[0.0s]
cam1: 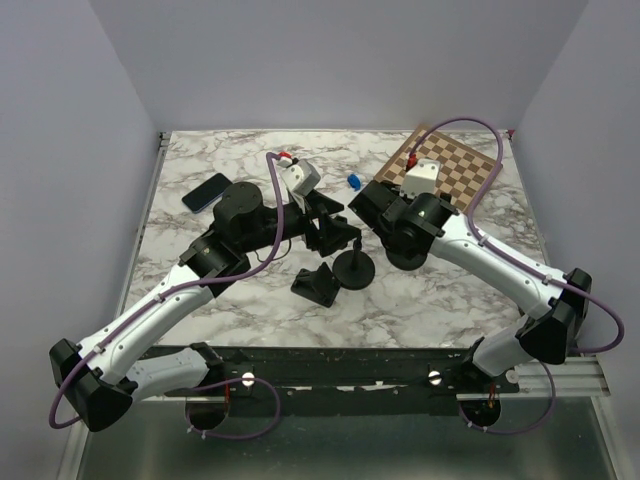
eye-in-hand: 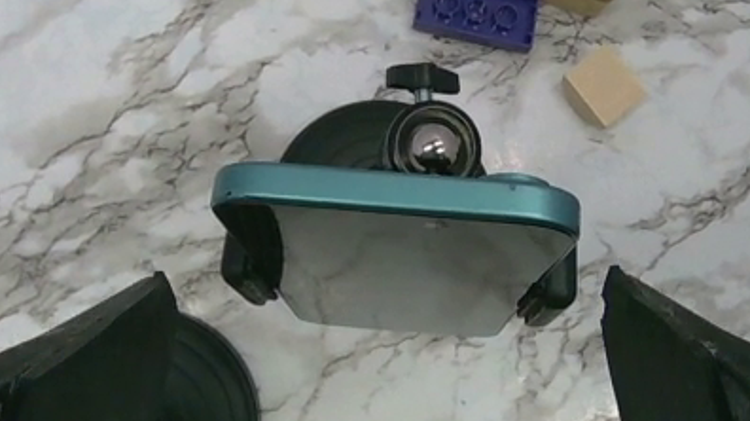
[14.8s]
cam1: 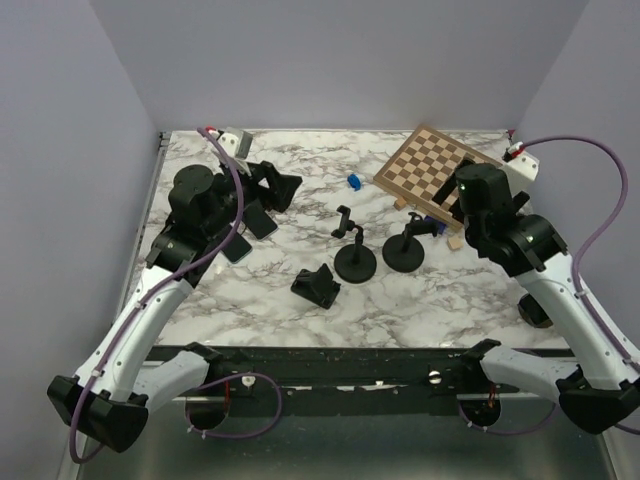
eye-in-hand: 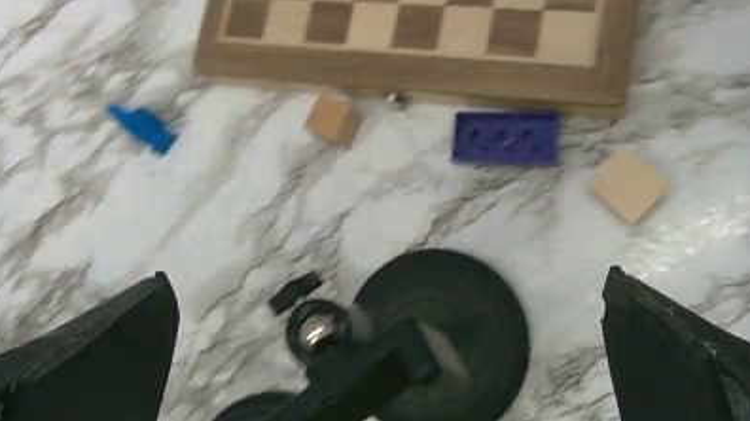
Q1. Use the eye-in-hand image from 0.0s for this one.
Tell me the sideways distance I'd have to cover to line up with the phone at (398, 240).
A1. Seen from the wrist camera, the phone at (398, 240) is offset from the fingertips by 0.2 centimeters right.

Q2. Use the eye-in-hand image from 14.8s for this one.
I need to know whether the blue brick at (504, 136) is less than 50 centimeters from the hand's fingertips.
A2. Yes.

